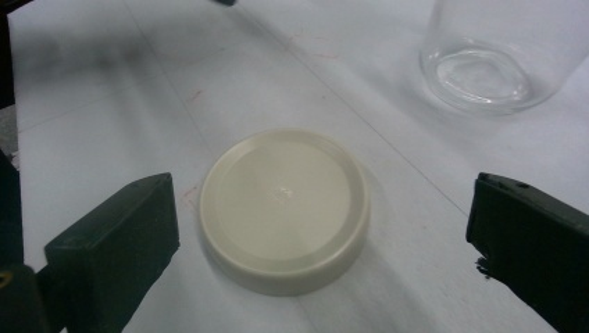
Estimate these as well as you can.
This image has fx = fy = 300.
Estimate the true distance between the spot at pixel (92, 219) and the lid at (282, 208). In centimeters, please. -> 8.3 centimeters
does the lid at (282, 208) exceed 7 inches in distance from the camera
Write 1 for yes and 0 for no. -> 0
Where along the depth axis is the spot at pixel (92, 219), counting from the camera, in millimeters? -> 67 millimeters
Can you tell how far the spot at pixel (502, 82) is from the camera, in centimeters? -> 20.5 centimeters
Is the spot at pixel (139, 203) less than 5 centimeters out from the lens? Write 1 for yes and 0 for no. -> 0
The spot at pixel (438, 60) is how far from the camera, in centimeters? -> 22.2 centimeters
